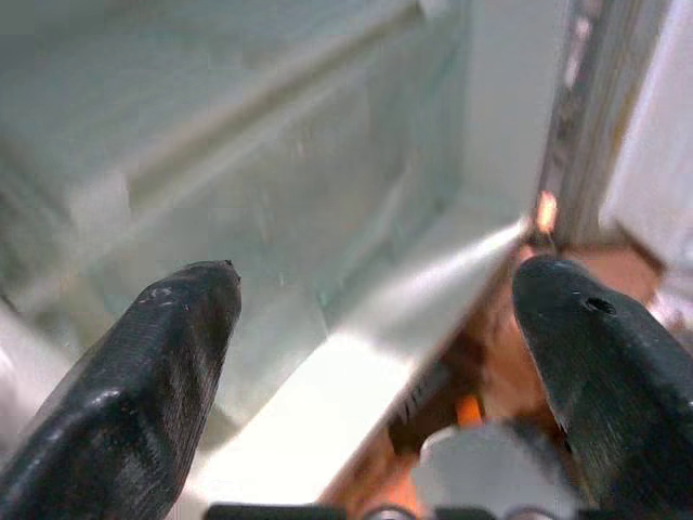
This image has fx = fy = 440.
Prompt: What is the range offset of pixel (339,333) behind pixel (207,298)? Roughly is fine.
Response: 30 centimeters

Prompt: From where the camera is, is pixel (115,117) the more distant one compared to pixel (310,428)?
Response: No

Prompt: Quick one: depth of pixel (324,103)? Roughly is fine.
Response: 27 centimeters

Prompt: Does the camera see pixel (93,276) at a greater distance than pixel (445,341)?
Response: No

